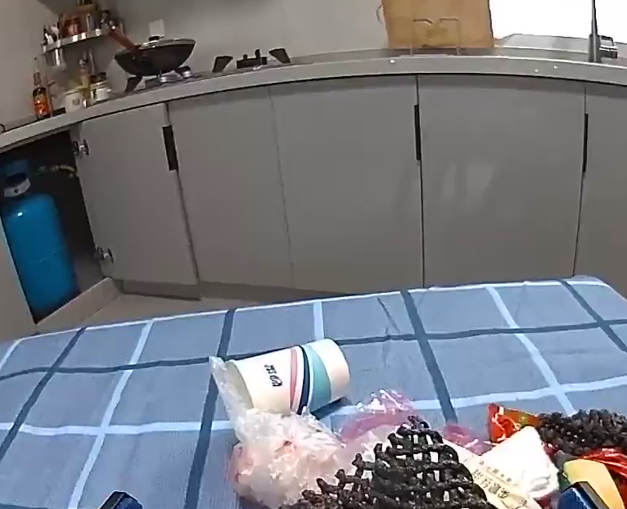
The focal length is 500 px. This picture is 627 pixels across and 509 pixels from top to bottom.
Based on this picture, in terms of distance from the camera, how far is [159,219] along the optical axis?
176.8 cm

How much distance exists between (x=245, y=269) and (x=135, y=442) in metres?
1.30

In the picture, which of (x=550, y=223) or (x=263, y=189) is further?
(x=263, y=189)

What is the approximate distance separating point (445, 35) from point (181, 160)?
0.96 metres

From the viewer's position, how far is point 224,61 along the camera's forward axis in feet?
5.50

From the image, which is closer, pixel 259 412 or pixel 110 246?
pixel 259 412

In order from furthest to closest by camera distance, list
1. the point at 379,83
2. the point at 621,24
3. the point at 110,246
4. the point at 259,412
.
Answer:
the point at 110,246 → the point at 621,24 → the point at 379,83 → the point at 259,412

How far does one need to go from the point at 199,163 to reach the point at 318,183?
0.42m

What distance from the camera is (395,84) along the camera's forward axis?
4.174 ft

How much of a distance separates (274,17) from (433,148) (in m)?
1.04

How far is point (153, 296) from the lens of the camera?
195.0 centimetres

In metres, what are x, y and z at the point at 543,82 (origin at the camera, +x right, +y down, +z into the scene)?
(0.548, -0.446, 1.107)

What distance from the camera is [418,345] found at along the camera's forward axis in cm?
49.4

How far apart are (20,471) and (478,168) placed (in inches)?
47.25

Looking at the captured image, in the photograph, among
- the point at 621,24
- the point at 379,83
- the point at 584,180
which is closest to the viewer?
the point at 584,180

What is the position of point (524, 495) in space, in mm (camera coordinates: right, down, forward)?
(115, 127, 234)

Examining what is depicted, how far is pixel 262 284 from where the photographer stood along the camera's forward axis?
1697mm

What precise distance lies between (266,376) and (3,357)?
43.7cm

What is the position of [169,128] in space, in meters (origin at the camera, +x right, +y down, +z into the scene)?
(-0.477, -0.430, 1.611)

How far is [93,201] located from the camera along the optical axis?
1.87m

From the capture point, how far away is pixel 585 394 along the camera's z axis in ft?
1.29

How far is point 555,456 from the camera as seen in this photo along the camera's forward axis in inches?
10.92

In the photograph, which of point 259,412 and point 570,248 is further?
point 570,248
